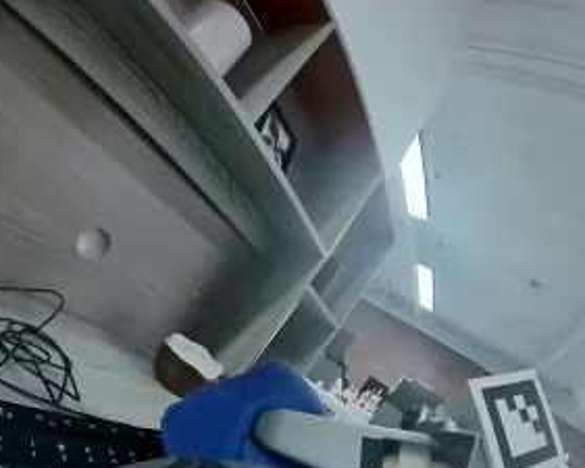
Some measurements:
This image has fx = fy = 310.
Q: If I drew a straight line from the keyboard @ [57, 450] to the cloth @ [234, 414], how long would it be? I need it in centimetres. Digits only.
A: 10.7
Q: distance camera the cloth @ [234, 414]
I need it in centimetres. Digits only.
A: 16.3
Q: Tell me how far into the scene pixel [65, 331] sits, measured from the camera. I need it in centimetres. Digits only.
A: 30.5
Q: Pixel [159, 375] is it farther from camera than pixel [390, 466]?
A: yes
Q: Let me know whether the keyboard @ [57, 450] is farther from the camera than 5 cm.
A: yes
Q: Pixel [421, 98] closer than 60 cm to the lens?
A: no
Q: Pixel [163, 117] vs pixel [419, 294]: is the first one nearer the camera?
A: yes
